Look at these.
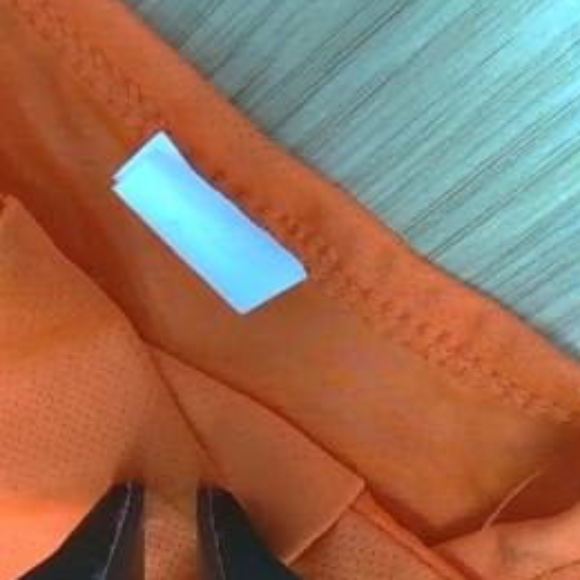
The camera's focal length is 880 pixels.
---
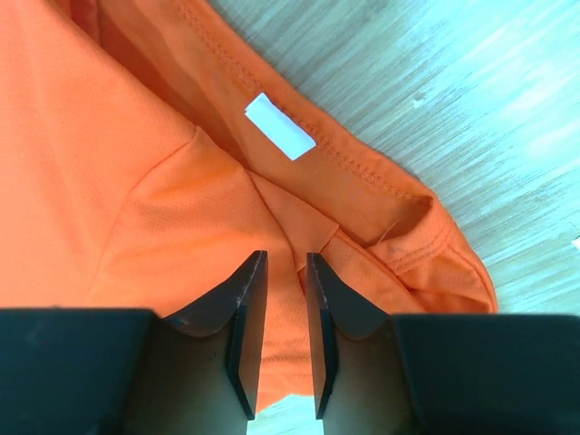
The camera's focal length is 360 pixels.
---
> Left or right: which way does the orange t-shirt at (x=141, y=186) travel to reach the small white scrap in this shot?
right
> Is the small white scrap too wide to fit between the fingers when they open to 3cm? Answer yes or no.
no
